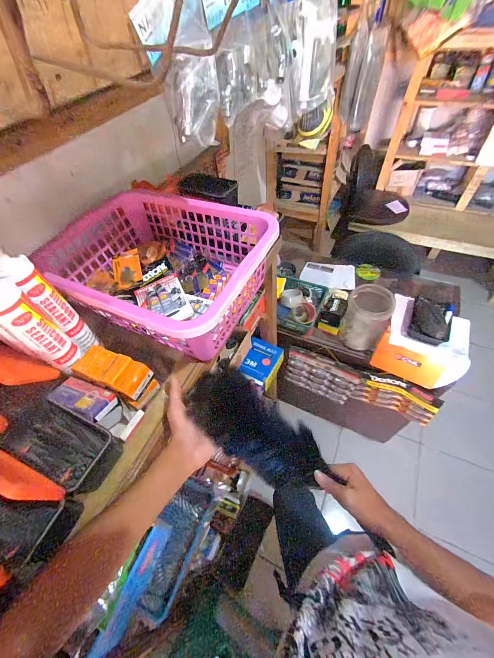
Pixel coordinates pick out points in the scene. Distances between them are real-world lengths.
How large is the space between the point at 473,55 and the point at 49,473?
283.3 centimetres

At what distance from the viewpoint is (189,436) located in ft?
1.346

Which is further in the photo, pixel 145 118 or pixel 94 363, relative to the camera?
pixel 145 118

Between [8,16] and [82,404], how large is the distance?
41.6cm

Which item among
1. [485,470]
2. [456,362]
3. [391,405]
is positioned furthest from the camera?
[485,470]

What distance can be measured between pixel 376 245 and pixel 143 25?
1463 mm

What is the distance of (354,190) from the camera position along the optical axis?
2044 millimetres

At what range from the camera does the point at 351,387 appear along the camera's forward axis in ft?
3.825

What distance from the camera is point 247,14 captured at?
44.3 centimetres

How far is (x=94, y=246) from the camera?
1.993ft

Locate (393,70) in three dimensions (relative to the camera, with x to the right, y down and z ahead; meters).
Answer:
(1.068, -1.892, 1.978)

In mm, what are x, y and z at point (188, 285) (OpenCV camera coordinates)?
(-129, -97, 600)

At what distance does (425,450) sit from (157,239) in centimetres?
173.8

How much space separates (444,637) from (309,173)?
1684 mm

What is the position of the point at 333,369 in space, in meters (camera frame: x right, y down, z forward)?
(0.370, 0.175, 1.153)

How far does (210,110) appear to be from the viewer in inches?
15.82

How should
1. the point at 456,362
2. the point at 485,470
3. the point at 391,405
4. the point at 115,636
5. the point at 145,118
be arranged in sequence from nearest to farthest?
the point at 115,636 < the point at 145,118 < the point at 456,362 < the point at 391,405 < the point at 485,470

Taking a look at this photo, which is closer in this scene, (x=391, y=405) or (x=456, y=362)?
(x=456, y=362)

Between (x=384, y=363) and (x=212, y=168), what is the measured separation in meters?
0.929

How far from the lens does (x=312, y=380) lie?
128.2cm

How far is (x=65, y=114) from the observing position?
281mm

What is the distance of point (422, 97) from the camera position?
1905 mm

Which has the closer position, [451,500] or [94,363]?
[94,363]
